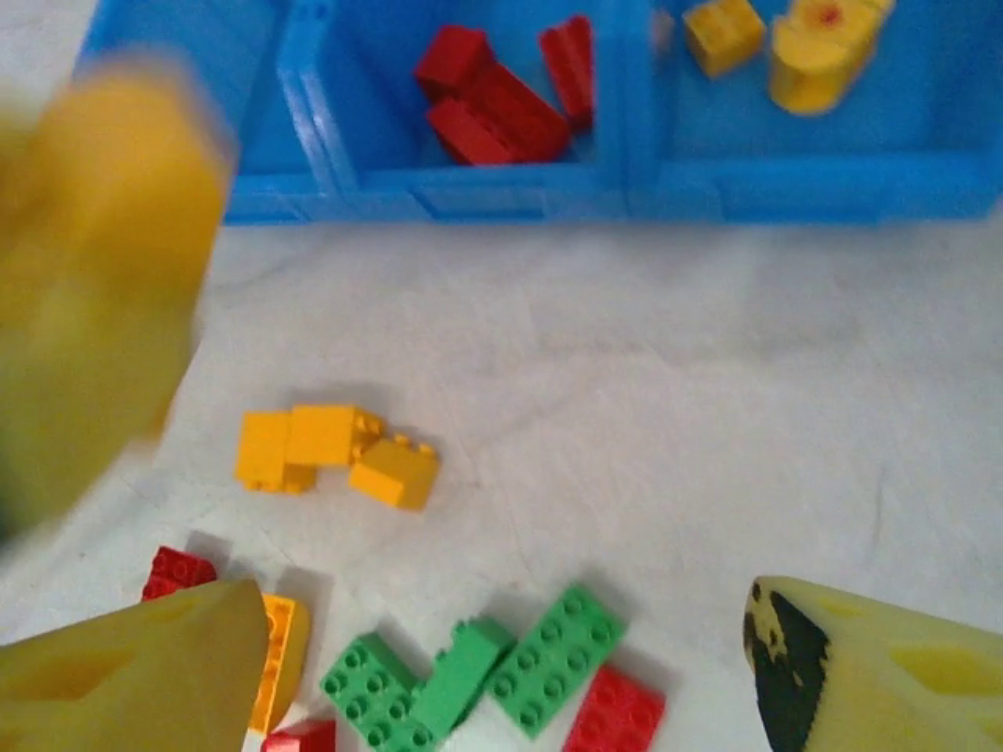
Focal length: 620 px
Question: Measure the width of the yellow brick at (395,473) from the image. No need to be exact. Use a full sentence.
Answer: Width-wise, the yellow brick at (395,473) comes in at 4 centimetres.

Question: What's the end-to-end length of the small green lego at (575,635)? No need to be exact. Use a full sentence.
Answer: Tip to tip, the small green lego at (575,635) measures about 6 centimetres.

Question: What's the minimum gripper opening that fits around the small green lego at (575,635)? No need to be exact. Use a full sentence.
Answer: The breadth of the small green lego at (575,635) is about 3 centimetres.

